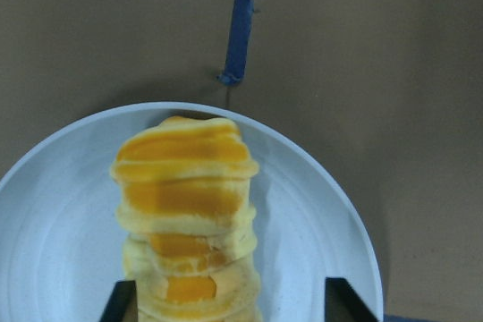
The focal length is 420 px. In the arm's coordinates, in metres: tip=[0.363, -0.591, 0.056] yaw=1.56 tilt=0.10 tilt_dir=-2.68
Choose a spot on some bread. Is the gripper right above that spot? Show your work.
Bread: pixel (183, 199)
Going straight down, the gripper lands at: (228, 281)
Offset right in the picture ≈ -0.018 m
Offset up in the picture ≈ 0.035 m
Picture right, in the arm's axes = (cos(yaw), sin(yaw)) = (cos(1.56), sin(1.56)) = (0.011, 1.000)
Picture up, in the arm's axes = (-sin(yaw), cos(yaw)) = (-1.000, 0.011)
Move = offset right * picture right + offset up * picture up = -0.018 * (0.011, 1.000) + 0.035 * (-1.000, 0.011) = (-0.035, -0.018) m
New position = tip + move = (0.363, -0.591) + (-0.035, -0.018) = (0.328, -0.609) m
Length of the move = sqrt((-0.035)^2 + (-0.018)^2) = 0.039 m
Lined up (within 0.02 m)? 0.039 >= 0.02, so no
